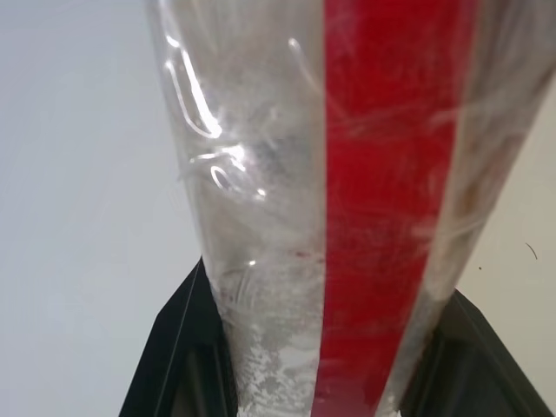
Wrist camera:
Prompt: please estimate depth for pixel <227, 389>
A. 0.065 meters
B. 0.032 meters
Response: A

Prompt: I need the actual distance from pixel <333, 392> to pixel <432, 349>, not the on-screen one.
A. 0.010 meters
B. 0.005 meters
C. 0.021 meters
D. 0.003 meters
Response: C

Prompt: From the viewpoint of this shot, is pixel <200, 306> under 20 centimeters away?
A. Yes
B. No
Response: A

